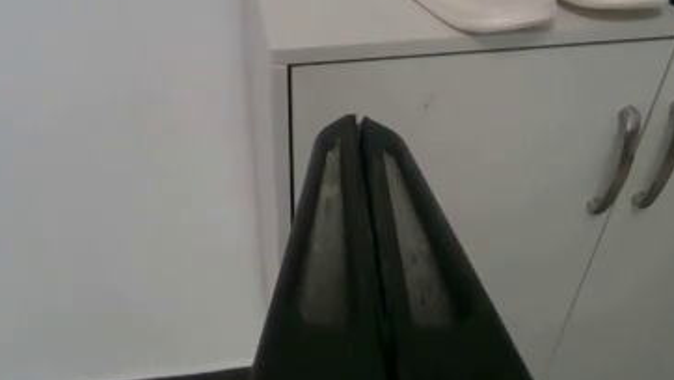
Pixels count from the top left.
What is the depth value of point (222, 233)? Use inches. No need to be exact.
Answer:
24 inches, roughly.
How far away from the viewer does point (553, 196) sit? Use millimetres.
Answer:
Point (553, 196) sits about 342 millimetres away.
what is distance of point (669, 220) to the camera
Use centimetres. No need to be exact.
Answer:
It's about 38 centimetres away.
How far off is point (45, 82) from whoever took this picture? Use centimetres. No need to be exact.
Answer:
The camera is 47 centimetres from point (45, 82).
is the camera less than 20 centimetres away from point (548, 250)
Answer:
No
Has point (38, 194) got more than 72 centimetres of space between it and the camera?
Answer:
No
